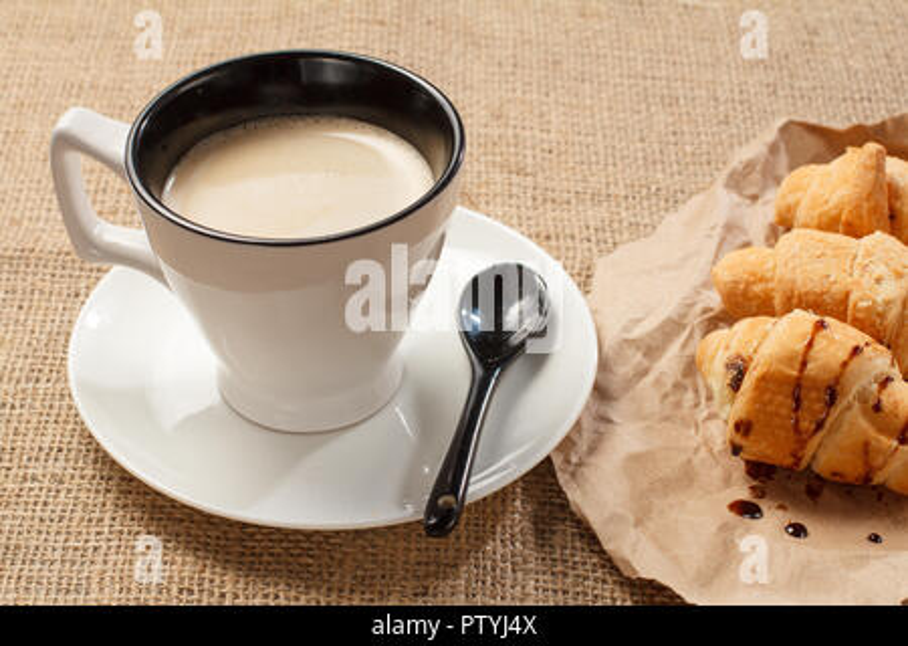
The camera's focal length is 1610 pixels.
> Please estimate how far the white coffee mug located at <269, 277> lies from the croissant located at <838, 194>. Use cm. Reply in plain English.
Roughly 20.7 centimetres in a straight line.
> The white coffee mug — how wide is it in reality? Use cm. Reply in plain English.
9.4 centimetres, roughly.
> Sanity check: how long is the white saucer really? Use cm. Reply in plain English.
That's around 14.8 centimetres.
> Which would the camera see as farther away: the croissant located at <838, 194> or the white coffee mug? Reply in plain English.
The more distant is the croissant.
